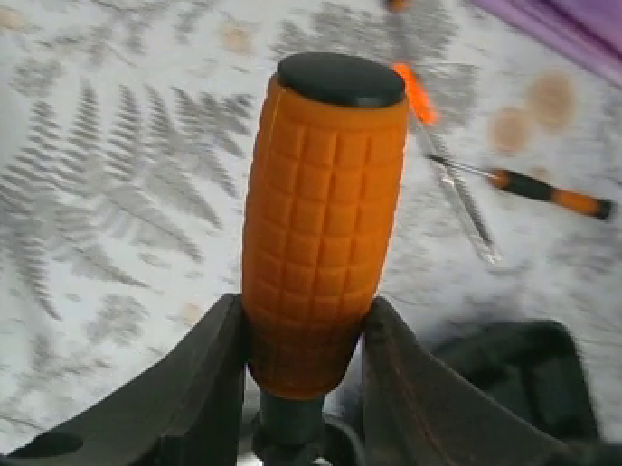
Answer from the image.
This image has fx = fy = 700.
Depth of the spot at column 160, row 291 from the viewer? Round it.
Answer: 0.34m
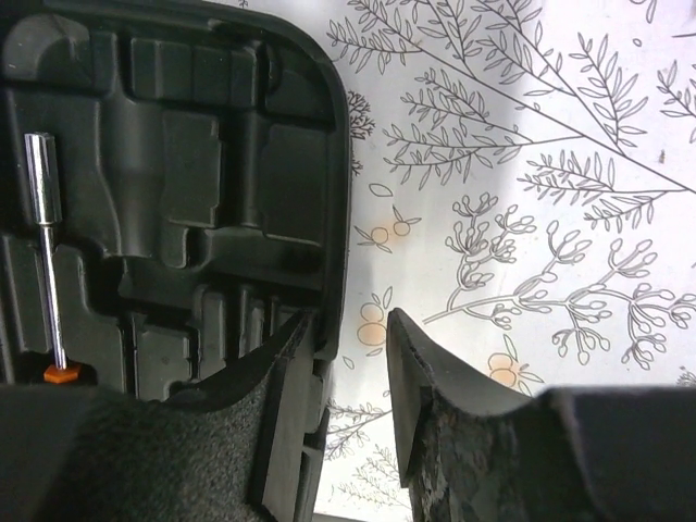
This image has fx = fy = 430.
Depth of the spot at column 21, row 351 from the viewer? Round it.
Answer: 0.18m
